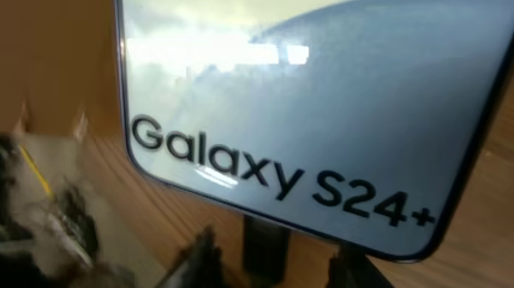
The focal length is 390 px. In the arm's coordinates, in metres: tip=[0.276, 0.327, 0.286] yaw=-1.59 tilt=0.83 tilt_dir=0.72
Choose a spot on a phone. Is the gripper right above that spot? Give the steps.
Phone: at (324, 18)
Where the gripper would land: (493, 201)
Gap right in the picture ≈ 0.026 m (as if seen from straight overhead; perspective puts the point's pixel left of the landing spot)
Gap up in the picture ≈ 0.048 m
Picture right, in the arm's axes = (cos(yaw), sin(yaw)) = (cos(-1.59), sin(-1.59)) = (-0.019, -1.000)
Picture up, in the arm's axes = (-sin(yaw), cos(yaw)) = (1.000, -0.019)
Move = gap right × picture right + gap up × picture up = 0.026 × (-0.019, -1.000) + 0.048 × (1.000, -0.019) = (0.048, -0.027) m
Goal = tip + move = (0.276, 0.327) + (0.048, -0.027) = (0.324, 0.300) m
Distance to move = √(0.048² + (-0.027)²) = 0.055 m
Lined up (within 0.02 m)? 0.055 ≥ 0.02, so no
